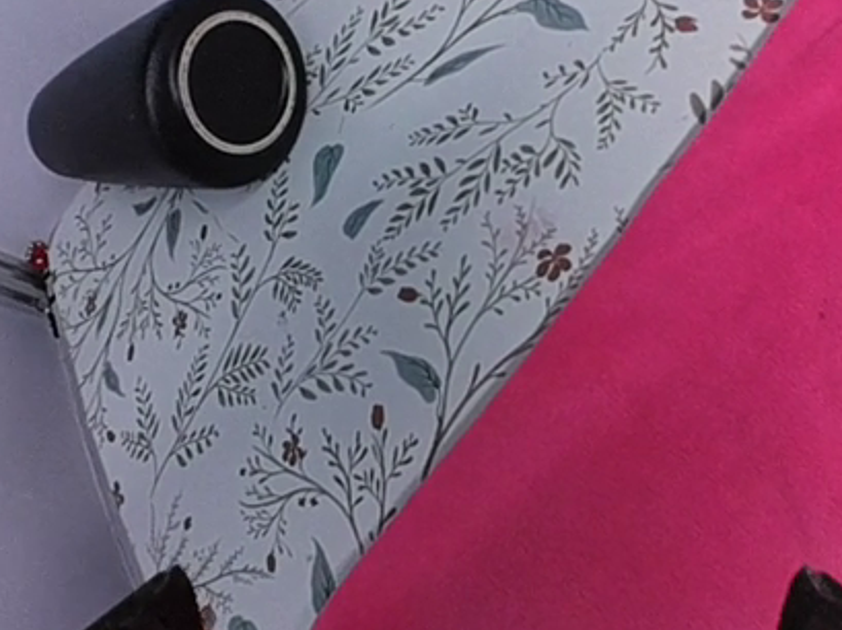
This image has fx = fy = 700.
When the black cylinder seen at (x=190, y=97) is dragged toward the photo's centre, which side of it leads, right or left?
Right.

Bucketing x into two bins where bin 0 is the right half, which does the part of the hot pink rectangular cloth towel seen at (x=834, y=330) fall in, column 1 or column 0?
Column 0.

